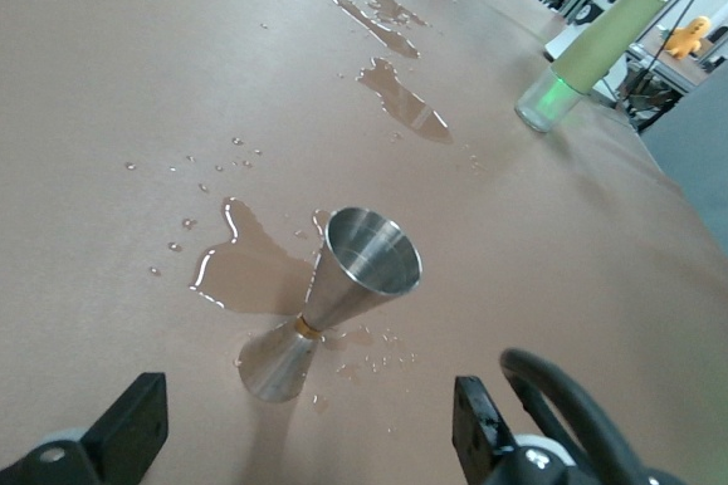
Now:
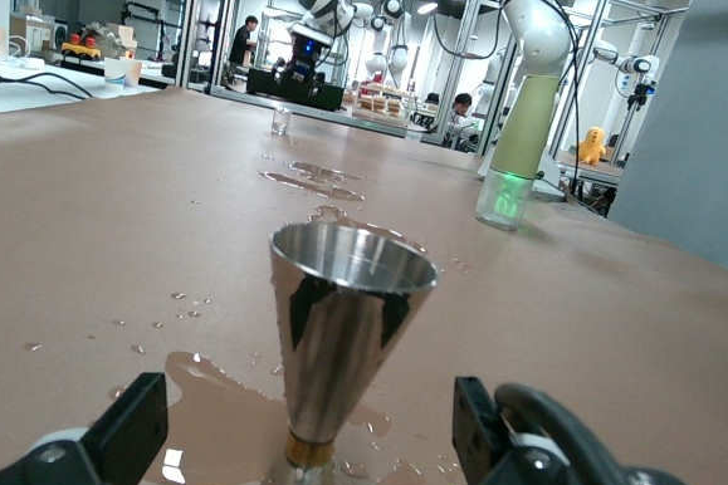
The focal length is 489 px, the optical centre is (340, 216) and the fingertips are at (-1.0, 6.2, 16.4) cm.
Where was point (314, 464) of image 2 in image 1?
[310, 337]
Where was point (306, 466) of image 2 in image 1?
[304, 336]
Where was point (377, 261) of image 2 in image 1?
[393, 245]
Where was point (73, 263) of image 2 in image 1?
[156, 84]
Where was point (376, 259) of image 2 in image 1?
[393, 243]
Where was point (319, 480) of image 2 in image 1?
[310, 345]
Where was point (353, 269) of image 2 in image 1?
[377, 244]
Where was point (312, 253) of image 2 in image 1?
[350, 224]
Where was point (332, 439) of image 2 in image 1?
[326, 329]
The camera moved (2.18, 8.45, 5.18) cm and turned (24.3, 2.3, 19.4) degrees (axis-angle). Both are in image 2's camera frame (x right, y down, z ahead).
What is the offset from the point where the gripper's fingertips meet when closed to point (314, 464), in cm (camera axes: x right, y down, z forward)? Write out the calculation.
Match in image 1: (310, 337)
Lens distortion: small
Without the rotation = (310, 337) rotated by (-24.3, -2.3, -19.4) degrees = (374, 605)
Disparity in y = 605 - 464 = 141 px
Pixels from centre = 605 - 216 = 389 px
Depth = (focal length * move down - pixels from centre * move ahead) / disparity = (489 * 8.45 - 389 * 5.18) / 141 = (4132.05 - 2015.02) / 141 = 2117.03 / 141 = 15.0 cm
Right of the camera = (x - centre x) * depth / focal length = (314 - 340) * 15.0 / 489 = -0.8 cm
Down from the camera = (y - centre y) * depth / focal length = (464 - 216) * 15.0 / 489 = 7.6 cm
From the fingertips = (right, down, depth) - fingertips = (-0.8, 7.6, 15.0) - (-1.0, 6.2, 16.4) = (0.2, 1.4, -1.4) cm
Between the fingers? maybe
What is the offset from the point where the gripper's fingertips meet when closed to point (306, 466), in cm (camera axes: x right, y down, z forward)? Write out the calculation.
Match in image 1: (304, 336)
Lens distortion: small
Without the rotation = (304, 336) rotated by (-24.3, -2.3, -19.4) degrees = (366, 606)
Disparity in y = 606 - 466 = 140 px
Pixels from centre = 606 - 216 = 390 px
Depth = (focal length * move down - pixels from centre * move ahead) / disparity = (489 * 8.45 - 390 * 5.18) / 140 = (4132.05 - 2020.2) / 140 = 2111.85 / 140 = 15.1 cm
Right of the camera = (x - centre x) * depth / focal length = (306 - 340) * 15.1 / 489 = -1.0 cm
Down from the camera = (y - centre y) * depth / focal length = (466 - 216) * 15.1 / 489 = 7.7 cm
From the fingertips = (right, down, depth) - fingertips = (-1.0, 7.7, 15.1) - (-1.0, 6.2, 16.4) = (0.0, 1.5, -1.3) cm
Between the fingers? maybe
